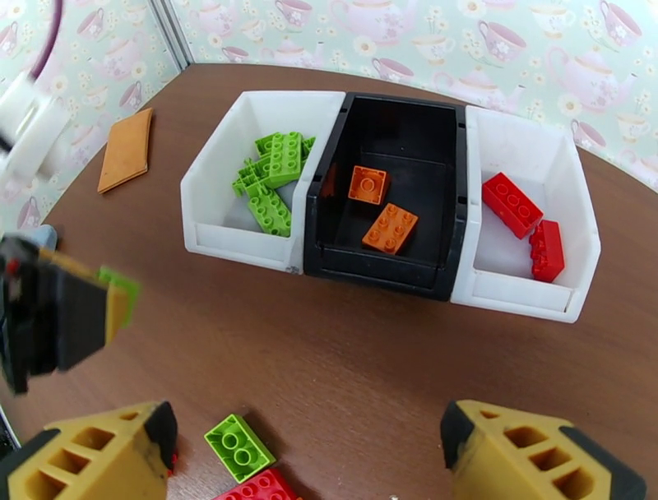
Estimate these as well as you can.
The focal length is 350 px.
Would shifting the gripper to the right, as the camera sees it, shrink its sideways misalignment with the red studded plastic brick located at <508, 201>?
yes
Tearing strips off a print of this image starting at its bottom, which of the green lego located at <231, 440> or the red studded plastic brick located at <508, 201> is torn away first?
the green lego
